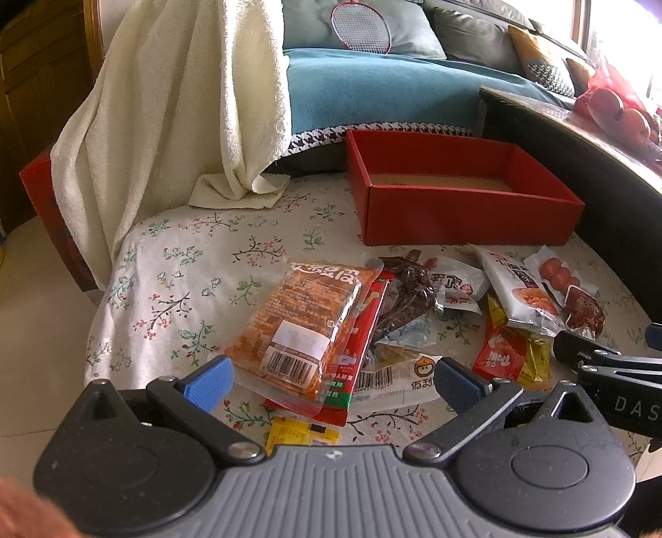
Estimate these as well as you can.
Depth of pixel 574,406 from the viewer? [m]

It's 0.070 m away.

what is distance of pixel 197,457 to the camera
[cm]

It's 5.5 cm away.

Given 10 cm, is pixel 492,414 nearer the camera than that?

yes

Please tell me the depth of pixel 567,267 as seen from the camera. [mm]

Looks like 295 mm.

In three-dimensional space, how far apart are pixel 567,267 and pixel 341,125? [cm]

approx 35.0 cm

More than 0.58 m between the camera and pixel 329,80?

no

